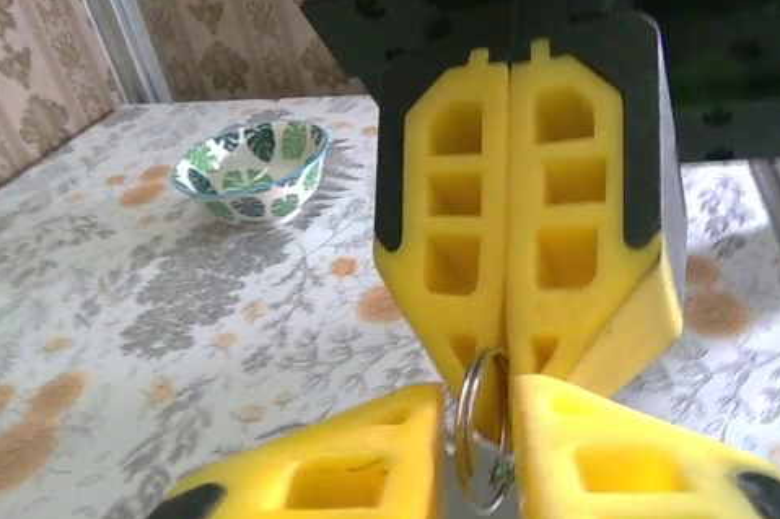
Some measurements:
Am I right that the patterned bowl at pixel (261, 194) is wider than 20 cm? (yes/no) No.
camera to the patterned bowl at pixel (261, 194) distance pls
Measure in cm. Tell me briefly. 46.5 cm from the camera.
